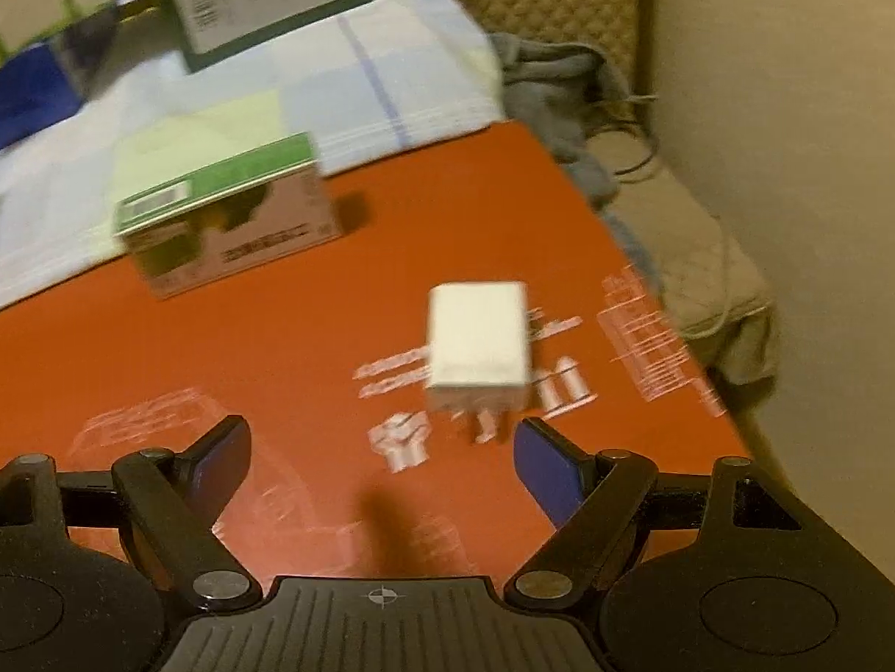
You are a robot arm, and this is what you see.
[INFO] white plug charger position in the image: (479, 347)
